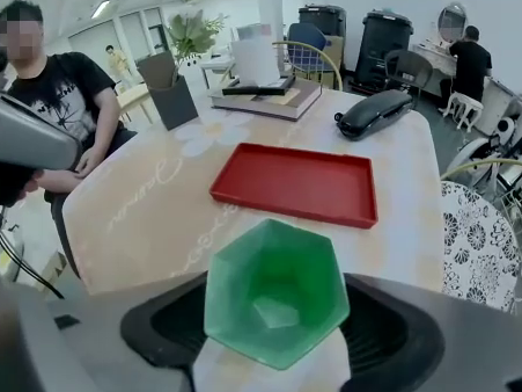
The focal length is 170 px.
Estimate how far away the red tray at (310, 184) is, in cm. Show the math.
Physical size: about 20.6 cm
Opposite edges: (222, 169), (374, 194)
Size in the image = sqrt((374 - 222)^2 + (194 - 169)^2) = 154 px
Depth = focal length * physical size / size in the image = 170 * 20.6 / 154 = 22.7 cm
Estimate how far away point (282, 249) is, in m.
0.092
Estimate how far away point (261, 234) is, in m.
0.089
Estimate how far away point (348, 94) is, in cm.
41.2
